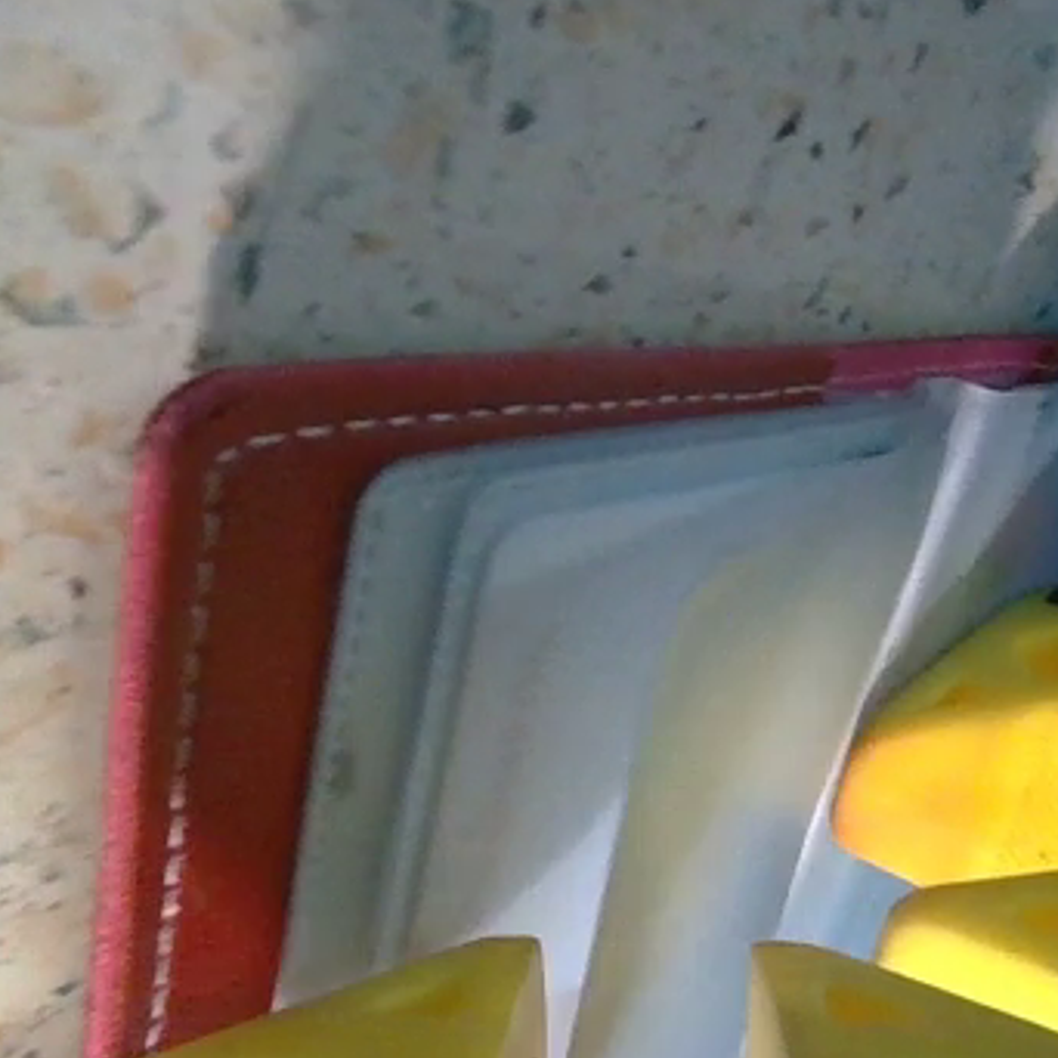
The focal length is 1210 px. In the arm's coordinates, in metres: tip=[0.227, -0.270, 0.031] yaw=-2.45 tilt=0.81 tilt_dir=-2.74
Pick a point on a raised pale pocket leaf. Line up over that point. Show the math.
Raised pale pocket leaf: pixel (706, 753)
Going straight down, the gripper lands at: (508, 878)
Gap right in the image: about 0.025 m
Gap up in the image: about -0.003 m
Image right, in the arm's axes = (cos(yaw), sin(yaw)) = (cos(-2.45), sin(-2.45)) = (-0.770, -0.638)
Image up, in the arm's axes = (-sin(yaw), cos(yaw)) = (0.638, -0.770)
Move = gap right * image right + gap up * image up = 0.025 * (-0.770, -0.638) + (-0.003) * (0.638, -0.770) = (-0.021, -0.014) m
Target = tip + move = (0.227, -0.270) + (-0.021, -0.014) = (0.206, -0.284) m
Length of the move = sqrt((-0.021)^2 + (-0.014)^2) = 0.025 m
Lined up to begin with (within 0.02 m)? 0.025 >= 0.02, so no
